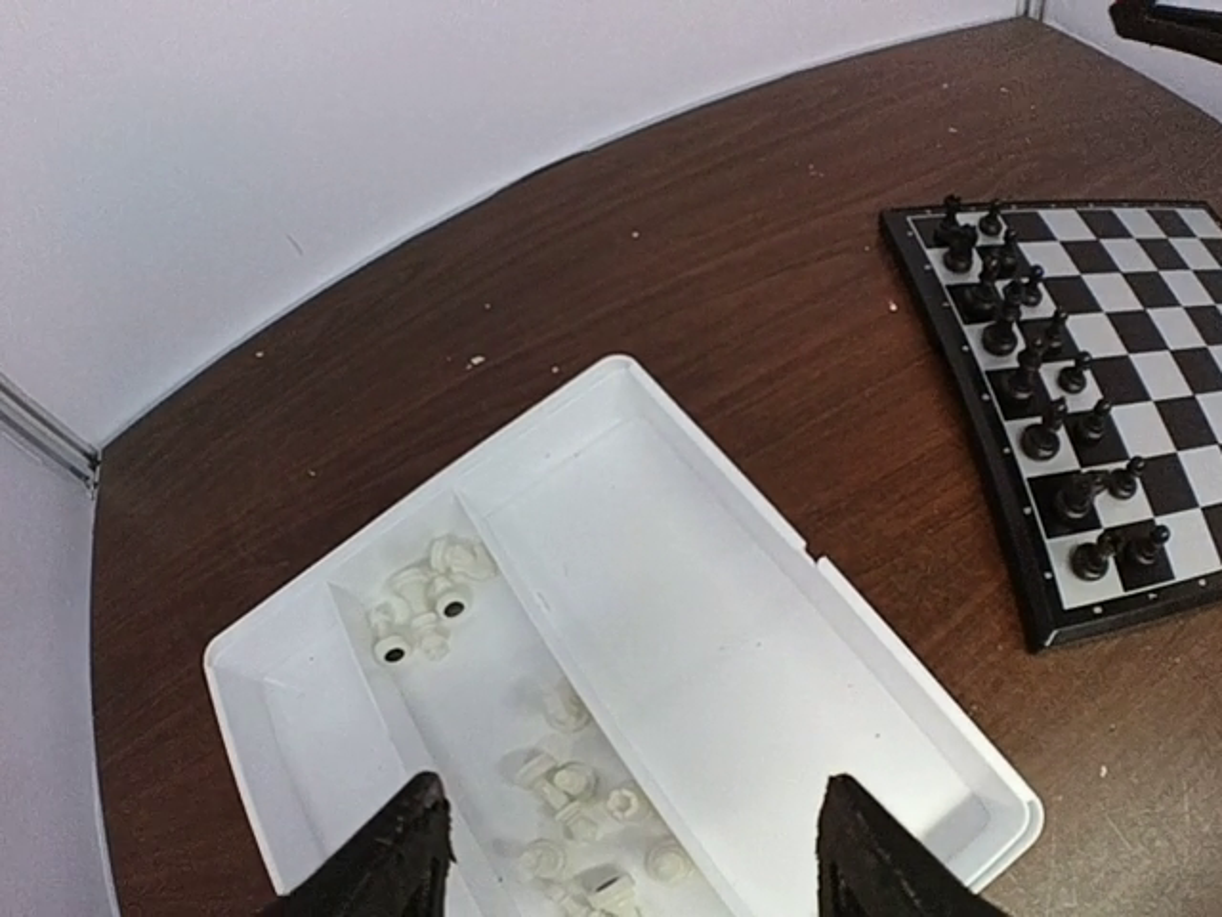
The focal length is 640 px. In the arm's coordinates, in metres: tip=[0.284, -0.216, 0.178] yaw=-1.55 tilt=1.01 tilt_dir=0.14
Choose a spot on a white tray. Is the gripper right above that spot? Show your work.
White tray: pixel (739, 679)
Going straight down, the gripper lands at: (713, 830)
Gap right in the image ≈ 0.013 m
Gap up in the image ≈ 0.063 m
Image right, in the arm's axes = (cos(yaw), sin(yaw)) = (cos(-1.55), sin(-1.55)) = (0.021, -1.000)
Image up, in the arm's axes = (-sin(yaw), cos(yaw)) = (1.000, 0.021)
Move = gap right * image right + gap up * image up = 0.013 * (0.021, -1.000) + 0.063 * (1.000, 0.021) = (0.063, -0.012) m
Target = tip + move = (0.284, -0.216) + (0.063, -0.012) = (0.347, -0.228) m
Distance to move = sqrt(0.063^2 + (-0.012)^2) = 0.064 m
Lined up (within 0.02 m)? 0.064 >= 0.02, so no
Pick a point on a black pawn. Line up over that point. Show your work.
Black pawn: pixel (1041, 438)
Going straight down, the gripper lands at: (713, 830)
Gap right in the image ≈ 0.166 m
Gap up in the image ≈ 0.150 m
Image right, in the arm's axes = (cos(yaw), sin(yaw)) = (cos(-1.55), sin(-1.55)) = (0.021, -1.000)
Image up, in the arm's axes = (-sin(yaw), cos(yaw)) = (1.000, 0.021)
Move = gap right * image right + gap up * image up = 0.166 * (0.021, -1.000) + 0.150 * (1.000, 0.021) = (0.153, -0.163) m
Target = tip + move = (0.284, -0.216) + (0.153, -0.163) = (0.437, -0.379) m
Distance to move = sqrt(0.153^2 + (-0.163)^2) = 0.224 m
Lined up already (within 0.02 m)? 0.224 >= 0.02, so no
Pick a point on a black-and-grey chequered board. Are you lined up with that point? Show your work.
Black-and-grey chequered board: pixel (1131, 268)
Going straight down, the gripper lands at: (713, 830)
Gap right in the image ≈ 0.289 m
Gap up in the image ≈ 0.267 m
Image right, in the arm's axes = (cos(yaw), sin(yaw)) = (cos(-1.55), sin(-1.55)) = (0.021, -1.000)
Image up, in the arm's axes = (-sin(yaw), cos(yaw)) = (1.000, 0.021)
Move = gap right * image right + gap up * image up = 0.289 * (0.021, -1.000) + 0.267 * (1.000, 0.021) = (0.273, -0.283) m
Target = tip + move = (0.284, -0.216) + (0.273, -0.283) = (0.557, -0.499) m
Distance to move = sqrt(0.273^2 + (-0.283)^2) = 0.393 m
Lined up (within 0.02 m)? 0.393 >= 0.02, so no
